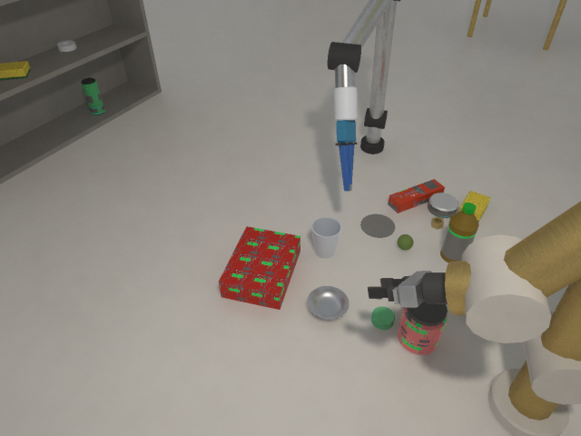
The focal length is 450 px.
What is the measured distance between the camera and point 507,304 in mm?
596

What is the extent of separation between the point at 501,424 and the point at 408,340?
0.740 ft

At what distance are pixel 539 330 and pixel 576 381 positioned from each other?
0.192 meters

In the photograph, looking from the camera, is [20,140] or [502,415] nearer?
[502,415]

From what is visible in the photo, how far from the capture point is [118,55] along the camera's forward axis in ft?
6.286

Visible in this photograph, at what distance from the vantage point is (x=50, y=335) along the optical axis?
1.030 meters

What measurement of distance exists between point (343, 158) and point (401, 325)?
405 millimetres

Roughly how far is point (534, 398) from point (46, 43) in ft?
5.953

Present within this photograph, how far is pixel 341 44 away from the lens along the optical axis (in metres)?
1.044

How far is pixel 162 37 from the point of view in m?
2.454

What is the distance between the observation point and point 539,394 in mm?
762

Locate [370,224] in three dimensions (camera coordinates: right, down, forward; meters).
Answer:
(0.231, 0.020, 1.300)

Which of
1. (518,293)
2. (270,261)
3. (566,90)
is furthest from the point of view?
(566,90)

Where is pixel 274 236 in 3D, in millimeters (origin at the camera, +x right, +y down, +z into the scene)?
(-42, 49, 1184)

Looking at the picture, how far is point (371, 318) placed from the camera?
1.048 metres

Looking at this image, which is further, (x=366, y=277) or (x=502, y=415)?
(x=366, y=277)

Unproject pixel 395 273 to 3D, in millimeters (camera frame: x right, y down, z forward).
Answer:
(270, 144, 1164)

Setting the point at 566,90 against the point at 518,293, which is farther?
the point at 566,90

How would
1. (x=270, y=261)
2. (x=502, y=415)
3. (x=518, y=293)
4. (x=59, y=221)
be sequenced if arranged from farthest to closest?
(x=59, y=221) → (x=270, y=261) → (x=502, y=415) → (x=518, y=293)

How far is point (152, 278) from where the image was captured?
115.7cm

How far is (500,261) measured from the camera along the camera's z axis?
629mm

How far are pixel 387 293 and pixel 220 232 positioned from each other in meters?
0.667

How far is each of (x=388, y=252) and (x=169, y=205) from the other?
0.664 meters
